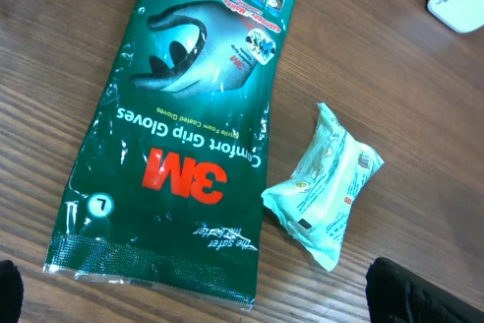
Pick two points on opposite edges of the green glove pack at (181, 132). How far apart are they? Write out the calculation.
Physical size ≈ 13.0 cm
Endpoints: (94, 116), (267, 148)
Apparent size = sqrt((267 - 94)^2 + (148 - 116)^2) = 176 px
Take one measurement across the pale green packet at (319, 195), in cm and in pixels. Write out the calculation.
Physical size ≈ 9.6 cm
Endpoints: (293, 238), (355, 140)
Apparent size = sqrt((355 - 293)^2 + (238 - 140)^2) = 116 px
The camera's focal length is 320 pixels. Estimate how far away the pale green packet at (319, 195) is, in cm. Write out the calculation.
Distance from the camera = focal length * physical size / apparent size = 320 * 9.6 / 116 = 26.5 cm
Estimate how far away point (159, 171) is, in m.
0.22
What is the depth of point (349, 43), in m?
0.35
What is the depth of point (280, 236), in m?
0.26
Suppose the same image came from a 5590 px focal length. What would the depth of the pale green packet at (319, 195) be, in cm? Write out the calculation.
Distance from the camera = focal length * physical size / apparent size = 5590 * 9.6 / 116 = 462.6 cm
